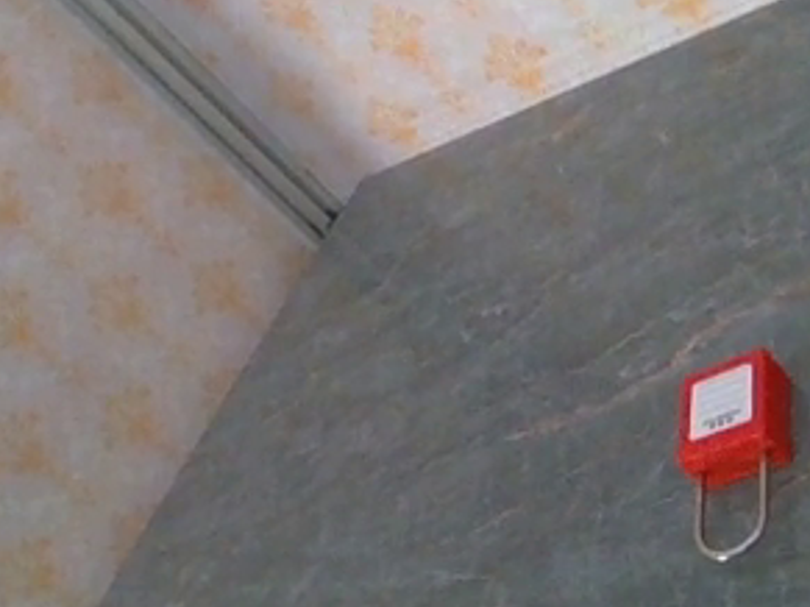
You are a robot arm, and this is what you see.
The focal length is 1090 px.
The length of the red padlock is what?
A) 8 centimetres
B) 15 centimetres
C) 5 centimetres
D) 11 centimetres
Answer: A) 8 centimetres
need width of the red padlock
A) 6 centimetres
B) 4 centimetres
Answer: B) 4 centimetres
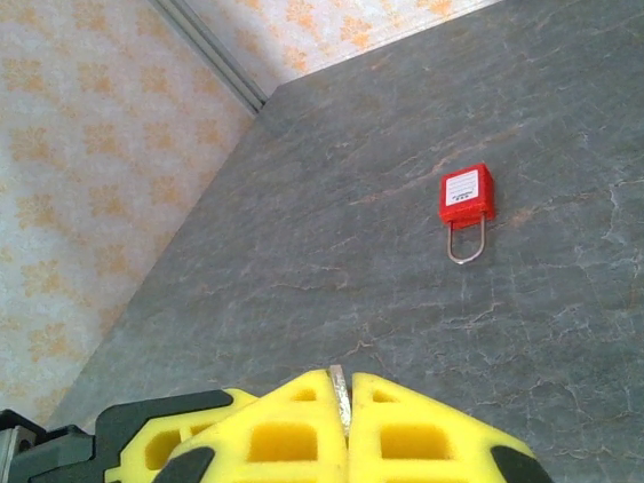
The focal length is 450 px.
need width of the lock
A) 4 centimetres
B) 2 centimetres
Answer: A) 4 centimetres
